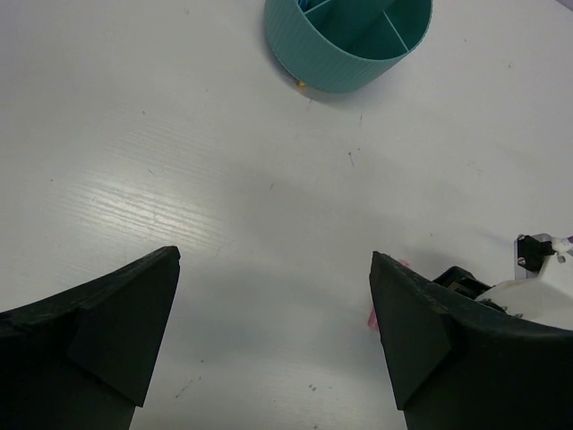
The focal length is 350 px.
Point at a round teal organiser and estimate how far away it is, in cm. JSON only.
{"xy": [353, 36], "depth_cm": 33.7}
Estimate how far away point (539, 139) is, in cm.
49.7
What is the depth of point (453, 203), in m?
0.438
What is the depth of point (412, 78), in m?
0.432
